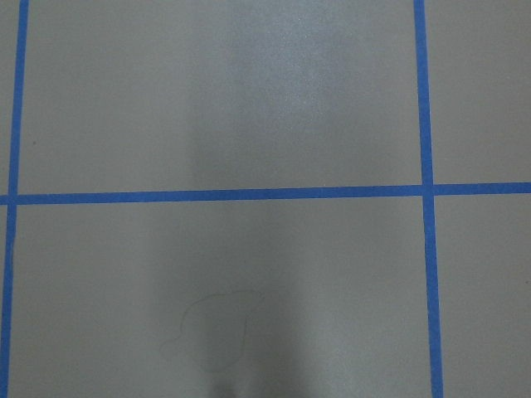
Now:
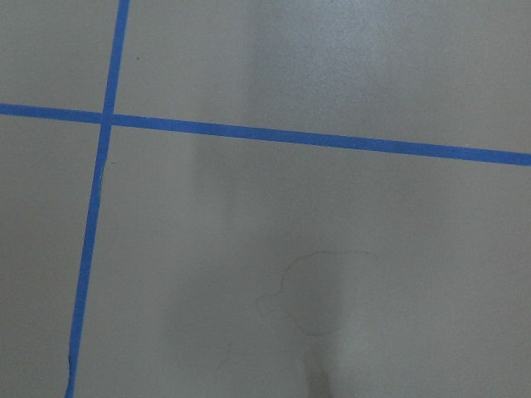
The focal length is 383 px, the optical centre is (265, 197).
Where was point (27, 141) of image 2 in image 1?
out of view
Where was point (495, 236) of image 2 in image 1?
[359, 263]
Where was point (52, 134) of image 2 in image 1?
out of view
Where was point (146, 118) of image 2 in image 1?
[47, 195]
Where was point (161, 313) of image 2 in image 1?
[76, 369]
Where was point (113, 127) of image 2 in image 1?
[18, 206]
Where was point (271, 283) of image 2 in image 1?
[171, 329]
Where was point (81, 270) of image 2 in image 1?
[2, 339]
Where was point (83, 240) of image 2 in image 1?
[1, 311]
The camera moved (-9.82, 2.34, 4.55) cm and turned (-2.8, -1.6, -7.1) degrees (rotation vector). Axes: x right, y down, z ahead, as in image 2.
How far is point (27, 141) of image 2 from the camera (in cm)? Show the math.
In image 1: out of view, so can't triangulate
Estimated depth ~ 35.0 cm
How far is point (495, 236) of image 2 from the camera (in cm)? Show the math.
In image 1: (359, 263)
Lens distortion: small
Without the rotation = (359, 263) rotated by (2.8, 1.6, 7.1) degrees = (362, 256)
Shift in x = 362 - 495 = -133 px
Pixels from centre = 362 - 265 = 97 px
Depth = (focal length * move right - pixels from centre * move ahead) / shift = (383 * (-9.82) - 97 * 4.55) / (-133) = (-3761.06 - 441.35) / (-133) = -4202.41 / (-133) = 31.6 cm
